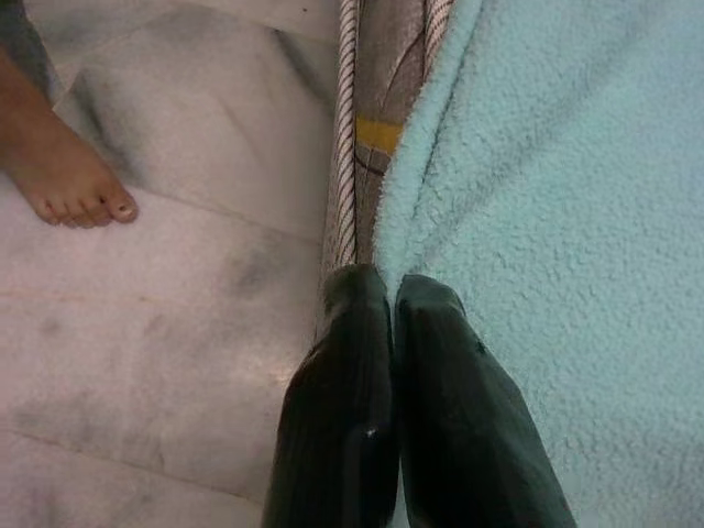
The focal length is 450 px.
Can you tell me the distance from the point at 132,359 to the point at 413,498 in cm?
57.5

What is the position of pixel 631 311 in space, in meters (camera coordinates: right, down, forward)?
(0.066, 0.011, 0.106)

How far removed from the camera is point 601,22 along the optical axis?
117 mm

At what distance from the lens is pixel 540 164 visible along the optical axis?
0.11 metres

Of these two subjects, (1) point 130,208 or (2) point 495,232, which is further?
(1) point 130,208

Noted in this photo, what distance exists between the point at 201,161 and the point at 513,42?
1.899ft

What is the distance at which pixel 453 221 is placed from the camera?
10.0cm

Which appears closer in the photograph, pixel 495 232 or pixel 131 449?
pixel 495 232

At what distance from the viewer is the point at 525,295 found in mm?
103

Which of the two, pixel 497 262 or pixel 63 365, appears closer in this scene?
pixel 497 262

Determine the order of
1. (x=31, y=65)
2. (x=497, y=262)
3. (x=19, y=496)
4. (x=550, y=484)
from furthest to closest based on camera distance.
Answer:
(x=31, y=65) > (x=19, y=496) > (x=497, y=262) > (x=550, y=484)

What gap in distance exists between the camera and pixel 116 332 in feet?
1.83

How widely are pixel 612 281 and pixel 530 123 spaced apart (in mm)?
43

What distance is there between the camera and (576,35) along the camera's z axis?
11.3 cm

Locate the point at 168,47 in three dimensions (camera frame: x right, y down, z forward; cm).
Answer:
(-27.2, -31.4, 64.4)

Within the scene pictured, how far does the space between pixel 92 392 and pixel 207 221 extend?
0.827ft

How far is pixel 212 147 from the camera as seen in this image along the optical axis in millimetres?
623

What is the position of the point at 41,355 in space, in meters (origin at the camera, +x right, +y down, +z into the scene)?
(-0.381, 0.111, 0.537)

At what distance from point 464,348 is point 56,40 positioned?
2.551ft

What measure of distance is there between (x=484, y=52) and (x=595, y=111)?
3.5 cm

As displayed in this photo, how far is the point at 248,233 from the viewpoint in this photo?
604 mm

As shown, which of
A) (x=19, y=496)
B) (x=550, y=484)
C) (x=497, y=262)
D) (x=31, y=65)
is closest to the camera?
(x=550, y=484)

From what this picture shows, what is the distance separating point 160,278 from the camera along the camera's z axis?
1.903ft
